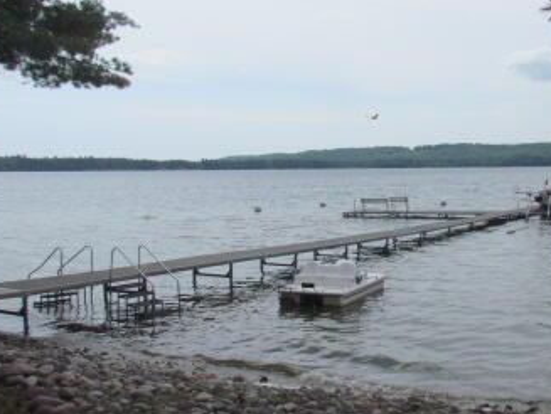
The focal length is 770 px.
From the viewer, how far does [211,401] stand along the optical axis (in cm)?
745

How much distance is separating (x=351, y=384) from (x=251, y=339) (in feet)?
15.1

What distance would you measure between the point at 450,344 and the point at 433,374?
2377 mm

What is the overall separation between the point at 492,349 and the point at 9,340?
862 cm

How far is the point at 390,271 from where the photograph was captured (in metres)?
25.9

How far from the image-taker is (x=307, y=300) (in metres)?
18.8

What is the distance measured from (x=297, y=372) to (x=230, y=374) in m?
1.08

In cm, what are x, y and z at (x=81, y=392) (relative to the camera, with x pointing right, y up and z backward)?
(-175, -170, -719)

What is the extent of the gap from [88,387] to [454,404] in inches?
173

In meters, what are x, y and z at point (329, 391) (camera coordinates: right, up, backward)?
(0.71, -2.43, -10.04)

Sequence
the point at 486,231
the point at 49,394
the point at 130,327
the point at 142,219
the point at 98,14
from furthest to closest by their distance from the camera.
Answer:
the point at 142,219, the point at 486,231, the point at 130,327, the point at 98,14, the point at 49,394

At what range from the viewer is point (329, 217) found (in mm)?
59117

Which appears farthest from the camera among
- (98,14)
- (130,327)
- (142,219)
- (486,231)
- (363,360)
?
(142,219)

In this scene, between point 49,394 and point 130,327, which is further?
point 130,327

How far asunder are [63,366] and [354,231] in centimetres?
3528

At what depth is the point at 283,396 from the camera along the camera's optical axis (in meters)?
8.59

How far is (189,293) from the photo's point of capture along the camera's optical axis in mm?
22230

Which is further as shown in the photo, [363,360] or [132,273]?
[132,273]

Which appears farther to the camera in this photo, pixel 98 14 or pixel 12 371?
pixel 98 14

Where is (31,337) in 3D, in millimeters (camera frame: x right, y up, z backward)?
(-4728, -2564, -15555)

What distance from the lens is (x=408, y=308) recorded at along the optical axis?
18.3 m

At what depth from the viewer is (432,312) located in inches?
700

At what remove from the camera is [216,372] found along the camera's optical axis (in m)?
11.9
